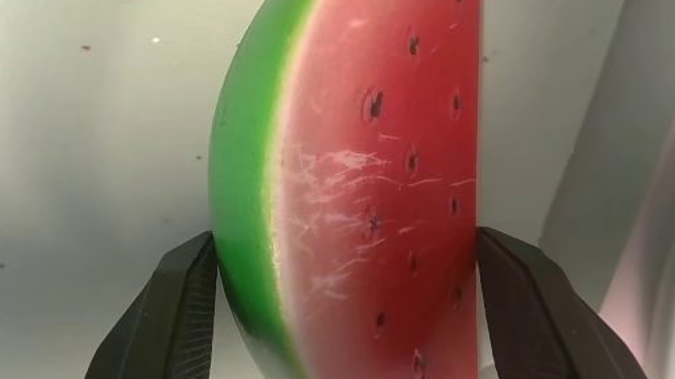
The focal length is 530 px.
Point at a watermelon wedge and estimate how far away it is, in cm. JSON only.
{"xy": [344, 142], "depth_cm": 9.8}
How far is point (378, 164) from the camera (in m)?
0.103
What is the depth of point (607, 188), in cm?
12.8
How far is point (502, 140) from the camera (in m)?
0.126
